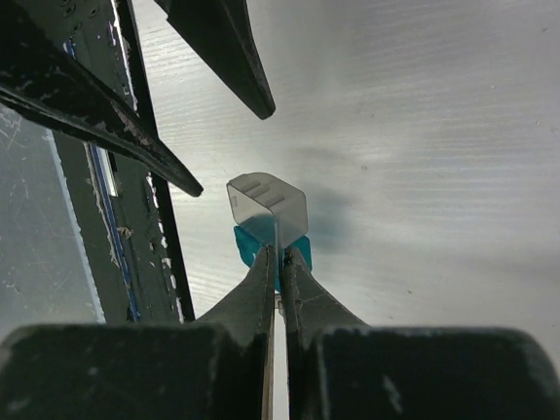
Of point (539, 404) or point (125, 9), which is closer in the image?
point (539, 404)

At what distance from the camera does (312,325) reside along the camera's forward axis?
0.076 metres

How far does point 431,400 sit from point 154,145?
0.406ft

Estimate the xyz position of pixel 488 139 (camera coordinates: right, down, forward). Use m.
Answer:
(0.090, -0.030, 0.161)

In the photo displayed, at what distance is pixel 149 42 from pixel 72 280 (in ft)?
0.862

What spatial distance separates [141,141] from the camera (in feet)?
0.423

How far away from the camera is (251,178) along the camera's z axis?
18.6cm

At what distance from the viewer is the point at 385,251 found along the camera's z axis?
0.202 metres

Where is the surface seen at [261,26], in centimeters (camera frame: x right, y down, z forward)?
(-1.0, -9.8, 20.3)

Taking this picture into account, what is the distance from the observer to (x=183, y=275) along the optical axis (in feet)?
0.985

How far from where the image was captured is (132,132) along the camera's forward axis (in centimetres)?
12.5

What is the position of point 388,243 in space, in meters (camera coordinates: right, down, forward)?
(0.057, 0.017, 0.200)

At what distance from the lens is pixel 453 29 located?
6.17 inches

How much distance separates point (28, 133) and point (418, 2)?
35.2cm

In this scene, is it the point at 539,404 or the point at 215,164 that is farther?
the point at 215,164

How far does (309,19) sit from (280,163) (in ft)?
0.250

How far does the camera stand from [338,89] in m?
0.190

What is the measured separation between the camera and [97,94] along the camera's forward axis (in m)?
0.111

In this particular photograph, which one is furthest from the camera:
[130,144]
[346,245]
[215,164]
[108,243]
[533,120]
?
[108,243]

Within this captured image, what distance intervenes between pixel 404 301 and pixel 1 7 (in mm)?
199

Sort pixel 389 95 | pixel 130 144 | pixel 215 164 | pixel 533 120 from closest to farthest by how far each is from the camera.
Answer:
pixel 130 144 → pixel 533 120 → pixel 389 95 → pixel 215 164

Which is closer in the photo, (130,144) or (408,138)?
(130,144)

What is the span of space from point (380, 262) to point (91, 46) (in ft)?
0.831
